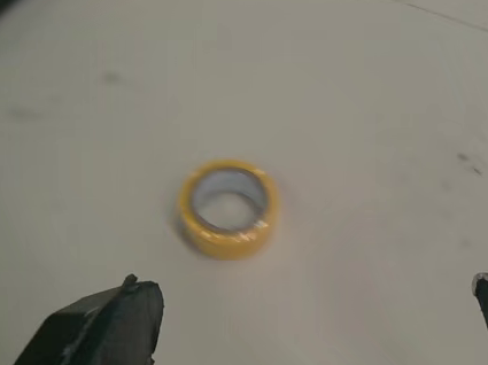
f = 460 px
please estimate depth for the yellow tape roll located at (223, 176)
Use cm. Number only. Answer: 22.5
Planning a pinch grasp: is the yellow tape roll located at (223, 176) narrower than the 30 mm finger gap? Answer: No.
